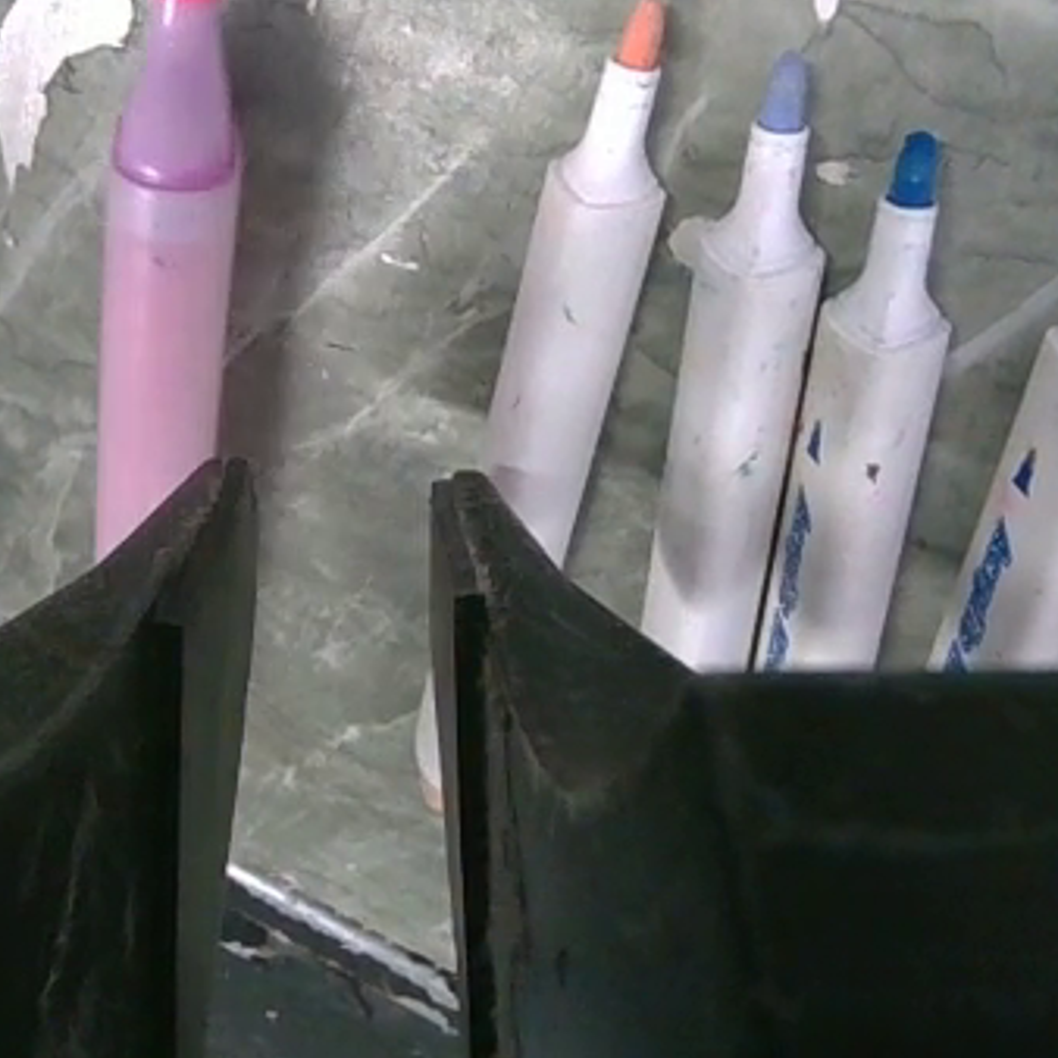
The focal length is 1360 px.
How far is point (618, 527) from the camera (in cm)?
16.5
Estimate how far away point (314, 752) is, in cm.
20.4
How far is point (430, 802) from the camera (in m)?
0.20
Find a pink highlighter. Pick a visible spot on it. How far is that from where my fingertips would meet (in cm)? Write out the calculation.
Where the fingertips would meet: pixel (344, 505), depth: about 14.9 cm
Pink highlighter: pixel (173, 183), depth: about 14.6 cm
Forward = object depth - fingertip depth = 14.6 - 14.9 = -0.3 cm
Right of the fingertips: about -1.8 cm
Down from the fingertips: about -3.5 cm
Distance = sqrt(forward^2 + right^2 + down^2) = sqrt((-0.3)^2 + (-1.8)^2 + (-3.5)^2) = 3.9 cm
